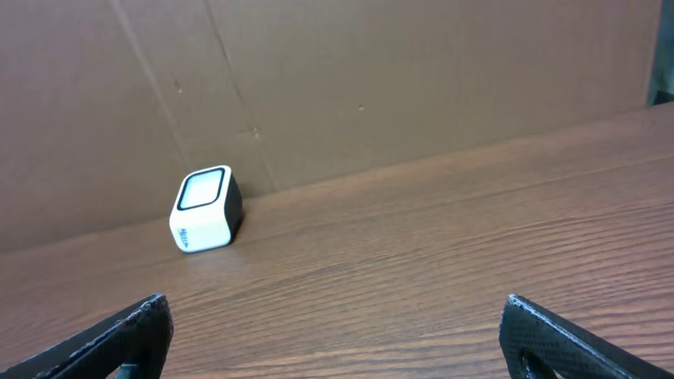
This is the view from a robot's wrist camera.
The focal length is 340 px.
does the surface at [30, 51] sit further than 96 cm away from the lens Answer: no
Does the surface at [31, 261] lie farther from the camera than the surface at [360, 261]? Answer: yes
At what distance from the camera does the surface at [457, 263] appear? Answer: roughly 36.1 cm
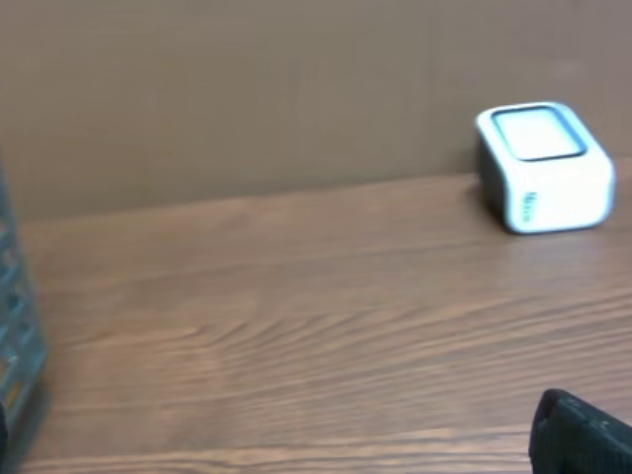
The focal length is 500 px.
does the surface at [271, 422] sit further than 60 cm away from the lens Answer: no
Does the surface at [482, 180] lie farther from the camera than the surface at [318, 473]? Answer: yes
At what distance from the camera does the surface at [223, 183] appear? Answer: roughly 64.0 cm
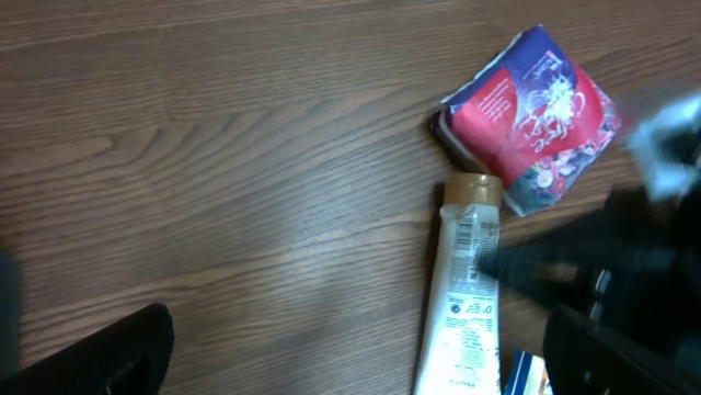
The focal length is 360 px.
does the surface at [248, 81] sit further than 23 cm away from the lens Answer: yes
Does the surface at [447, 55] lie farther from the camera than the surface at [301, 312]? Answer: yes
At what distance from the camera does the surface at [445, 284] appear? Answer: roughly 29.6 cm
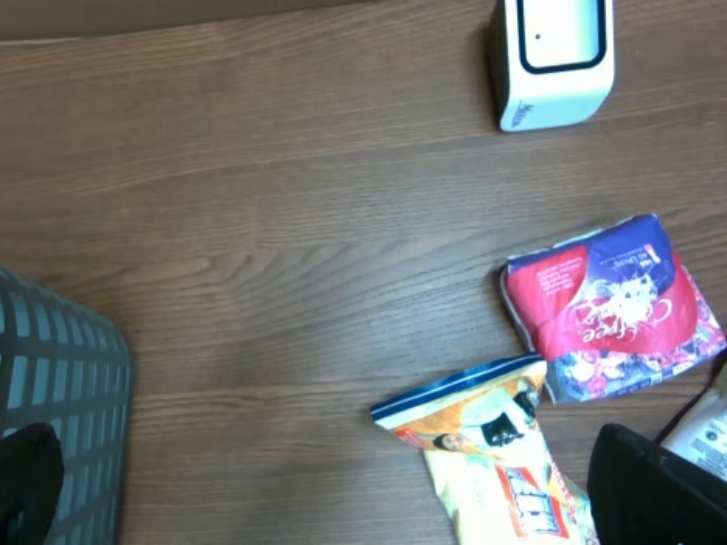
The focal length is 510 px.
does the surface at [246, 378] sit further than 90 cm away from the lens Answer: no
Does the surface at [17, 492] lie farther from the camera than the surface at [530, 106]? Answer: no
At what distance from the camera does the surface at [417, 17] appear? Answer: roughly 52.6 cm
